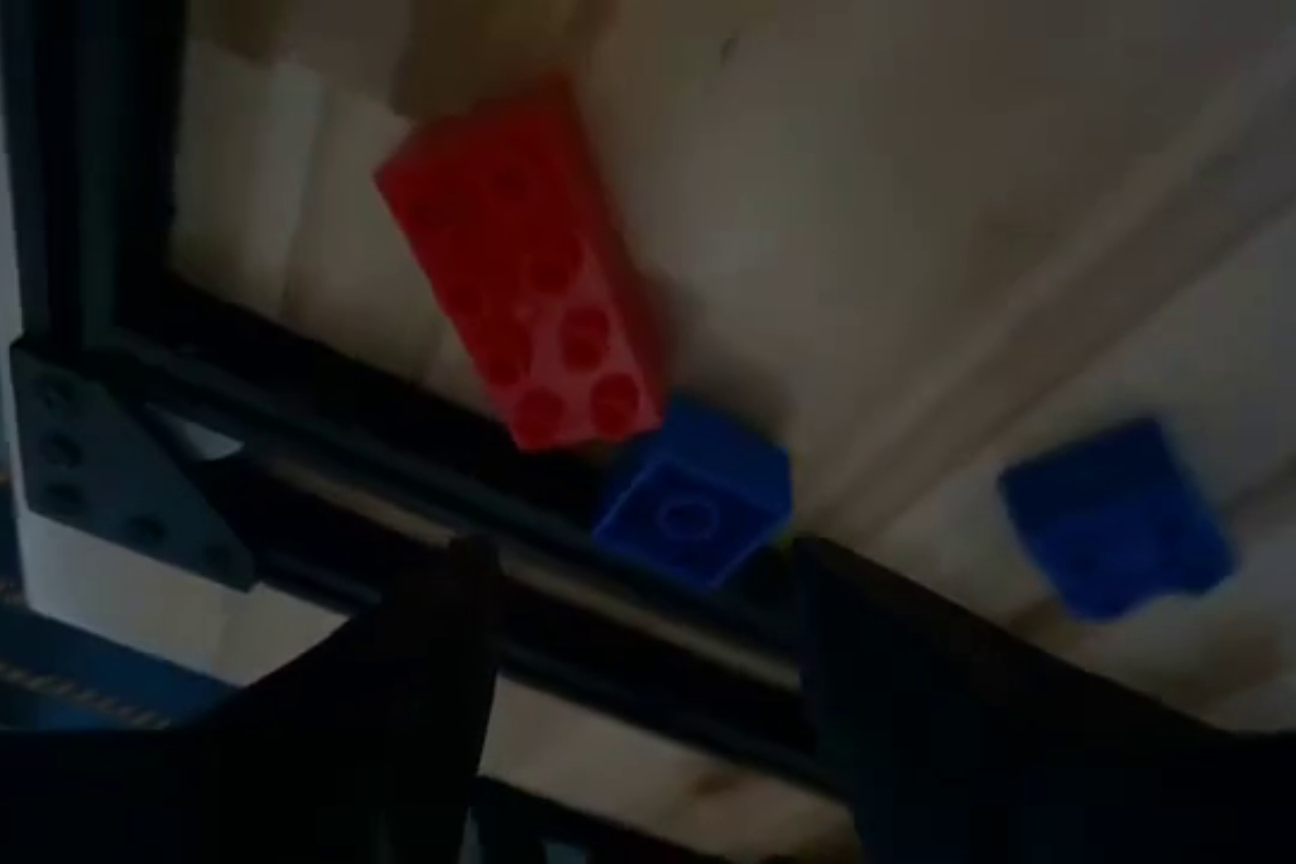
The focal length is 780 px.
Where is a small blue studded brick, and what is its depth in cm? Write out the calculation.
Location: (1122, 536)
Edge pixels: (1082, 441), (1147, 598)
Span in the image = sqrt((1147 - 1082)^2 + (598 - 441)^2) = 170 px
True span: about 3.5 cm
Depth = focal length * true span / span in the image = 780 * 3.5 / 170 = 16.1 cm
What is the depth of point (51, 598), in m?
0.247
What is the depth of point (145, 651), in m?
0.263
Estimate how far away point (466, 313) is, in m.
0.132
